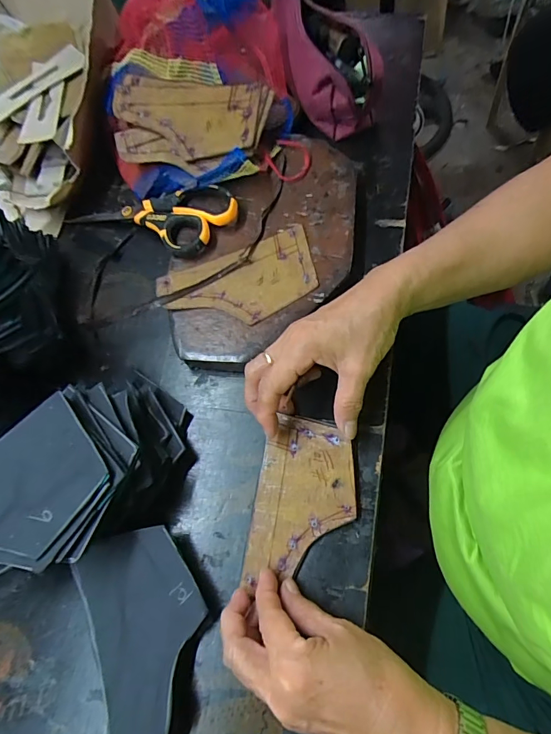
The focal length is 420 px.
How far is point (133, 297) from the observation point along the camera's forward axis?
450 mm

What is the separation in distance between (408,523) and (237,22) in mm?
919

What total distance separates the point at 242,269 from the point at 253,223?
0.05 metres

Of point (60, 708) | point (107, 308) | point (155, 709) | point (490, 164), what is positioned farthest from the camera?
point (490, 164)

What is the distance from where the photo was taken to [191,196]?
18.31 inches

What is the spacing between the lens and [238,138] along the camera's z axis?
1.478ft

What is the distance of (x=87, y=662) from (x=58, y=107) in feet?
1.84

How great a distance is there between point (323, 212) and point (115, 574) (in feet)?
1.21

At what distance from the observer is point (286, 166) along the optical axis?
1.530 ft

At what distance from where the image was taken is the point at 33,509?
289 millimetres

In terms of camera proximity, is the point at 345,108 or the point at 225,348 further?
the point at 345,108

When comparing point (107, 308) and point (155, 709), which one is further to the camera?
point (107, 308)

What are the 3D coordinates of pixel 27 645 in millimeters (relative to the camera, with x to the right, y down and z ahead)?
(-190, 218, 320)

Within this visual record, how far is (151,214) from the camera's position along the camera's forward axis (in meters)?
0.47

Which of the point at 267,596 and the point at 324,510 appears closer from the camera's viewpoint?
the point at 267,596

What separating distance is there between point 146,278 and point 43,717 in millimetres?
384

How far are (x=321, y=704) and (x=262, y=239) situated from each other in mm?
380

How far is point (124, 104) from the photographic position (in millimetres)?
470

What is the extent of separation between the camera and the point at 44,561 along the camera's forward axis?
10.95 inches

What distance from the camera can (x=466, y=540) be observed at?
32.6 cm

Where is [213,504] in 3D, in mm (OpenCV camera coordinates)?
(-49, 117, 345)

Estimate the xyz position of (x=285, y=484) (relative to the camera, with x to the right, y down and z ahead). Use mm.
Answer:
(10, 98, 336)

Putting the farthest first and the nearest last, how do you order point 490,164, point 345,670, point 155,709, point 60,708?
1. point 490,164
2. point 60,708
3. point 155,709
4. point 345,670
